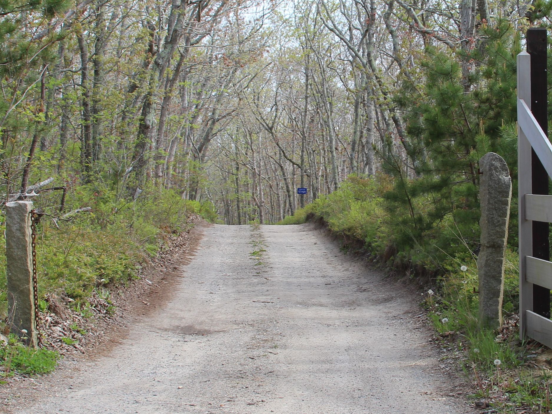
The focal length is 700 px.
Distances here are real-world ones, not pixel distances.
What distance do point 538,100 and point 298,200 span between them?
181 feet

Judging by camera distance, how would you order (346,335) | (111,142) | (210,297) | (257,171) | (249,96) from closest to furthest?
1. (346,335)
2. (210,297)
3. (111,142)
4. (249,96)
5. (257,171)

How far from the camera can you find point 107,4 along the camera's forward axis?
1693 cm

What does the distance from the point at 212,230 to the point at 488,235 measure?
734 inches

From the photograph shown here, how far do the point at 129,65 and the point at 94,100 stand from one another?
3263mm

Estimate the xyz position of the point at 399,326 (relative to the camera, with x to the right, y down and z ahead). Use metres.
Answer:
(1.58, 1.53, 8.89)

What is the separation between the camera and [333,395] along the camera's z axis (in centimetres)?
587

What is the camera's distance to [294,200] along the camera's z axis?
6215cm

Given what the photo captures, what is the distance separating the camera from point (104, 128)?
18.4 metres

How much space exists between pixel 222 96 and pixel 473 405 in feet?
102

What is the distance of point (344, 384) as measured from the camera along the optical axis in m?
6.21

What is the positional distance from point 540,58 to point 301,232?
1861 centimetres

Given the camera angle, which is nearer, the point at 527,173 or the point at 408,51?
the point at 527,173

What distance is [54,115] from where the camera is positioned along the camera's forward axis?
12.6 metres

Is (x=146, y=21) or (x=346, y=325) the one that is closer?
(x=346, y=325)

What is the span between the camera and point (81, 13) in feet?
36.7

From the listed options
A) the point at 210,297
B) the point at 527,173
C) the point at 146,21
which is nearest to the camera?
the point at 527,173

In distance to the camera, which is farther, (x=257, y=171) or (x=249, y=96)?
(x=257, y=171)

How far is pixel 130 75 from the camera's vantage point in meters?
17.6

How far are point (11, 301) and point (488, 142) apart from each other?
17.7 feet

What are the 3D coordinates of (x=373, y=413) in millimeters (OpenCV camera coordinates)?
(741, 1560, 5300)

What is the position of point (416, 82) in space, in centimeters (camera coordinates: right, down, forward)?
(229, -204, 1124)

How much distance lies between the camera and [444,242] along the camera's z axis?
9.75 metres
